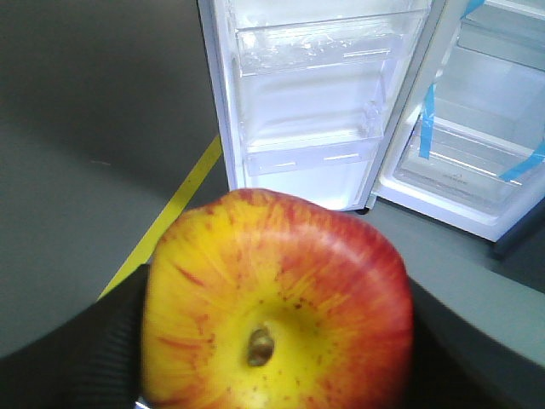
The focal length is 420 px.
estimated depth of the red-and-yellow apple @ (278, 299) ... 9.8 cm
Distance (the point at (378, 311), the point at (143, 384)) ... 5.6 cm
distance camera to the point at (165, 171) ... 138.7 cm
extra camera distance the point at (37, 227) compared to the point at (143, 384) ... 118.1 cm
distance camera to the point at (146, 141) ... 145.5 cm
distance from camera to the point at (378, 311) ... 9.3 cm
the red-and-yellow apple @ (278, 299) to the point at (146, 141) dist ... 144.0 cm
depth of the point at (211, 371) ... 9.3 cm
